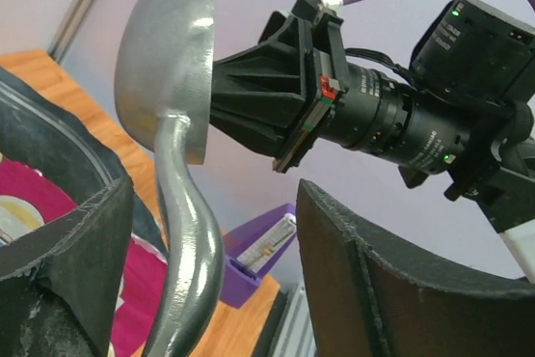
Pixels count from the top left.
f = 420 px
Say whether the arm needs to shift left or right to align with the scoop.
Left.

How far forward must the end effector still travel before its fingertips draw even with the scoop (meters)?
Approximately 0.04m.

